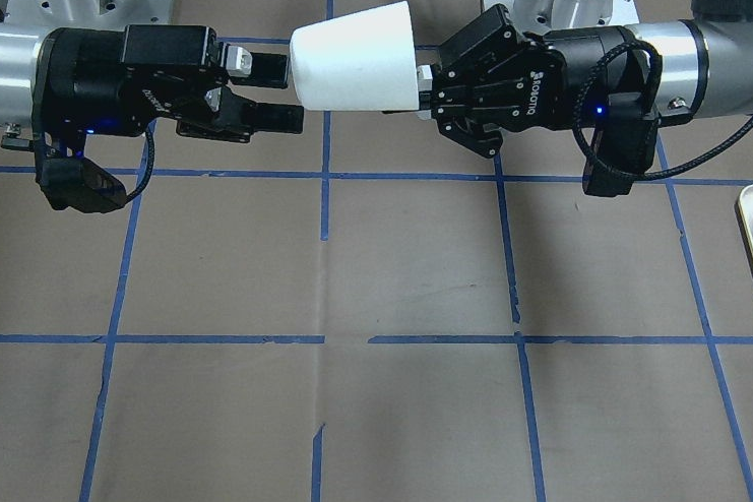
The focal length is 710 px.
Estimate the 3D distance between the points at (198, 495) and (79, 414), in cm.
16.7
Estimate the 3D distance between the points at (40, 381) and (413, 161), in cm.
54.3
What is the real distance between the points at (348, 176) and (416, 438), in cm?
36.2
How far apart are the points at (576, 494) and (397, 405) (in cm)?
21.7
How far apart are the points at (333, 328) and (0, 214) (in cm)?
45.7
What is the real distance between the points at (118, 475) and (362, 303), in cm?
33.3
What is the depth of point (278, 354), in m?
0.840
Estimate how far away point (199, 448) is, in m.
0.782
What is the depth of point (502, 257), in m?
0.912
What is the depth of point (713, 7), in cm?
51.3
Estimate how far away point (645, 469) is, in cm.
79.5
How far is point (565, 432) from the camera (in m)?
0.806
